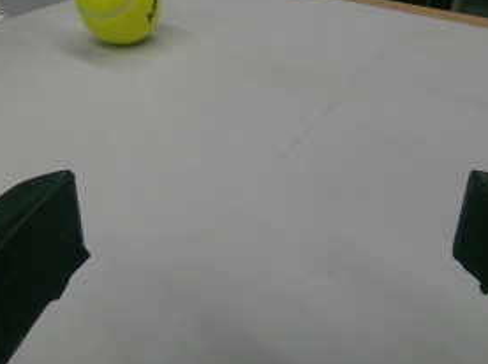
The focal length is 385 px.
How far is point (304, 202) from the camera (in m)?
0.183
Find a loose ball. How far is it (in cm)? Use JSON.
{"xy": [118, 0], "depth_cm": 28.1}
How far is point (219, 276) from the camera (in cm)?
15.2
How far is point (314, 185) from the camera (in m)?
0.192
